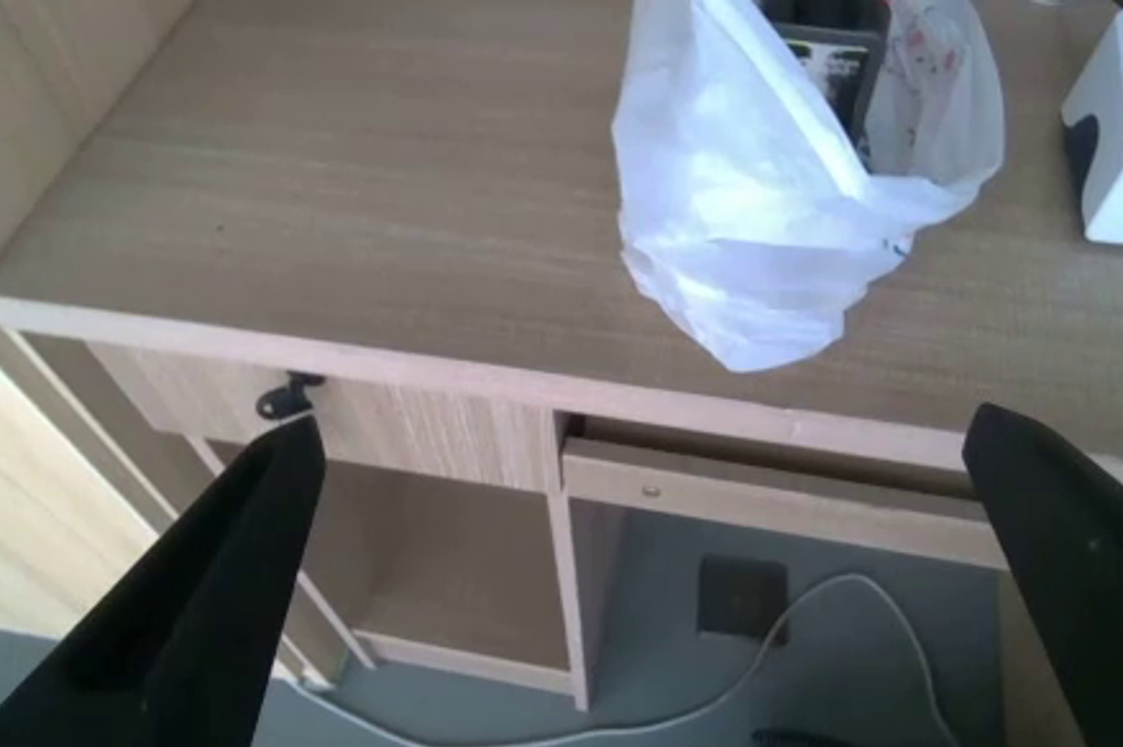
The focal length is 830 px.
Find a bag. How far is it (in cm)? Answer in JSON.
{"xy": [763, 228], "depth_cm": 33.6}
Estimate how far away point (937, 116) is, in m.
0.45
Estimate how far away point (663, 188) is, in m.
0.35
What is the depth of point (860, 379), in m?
0.41
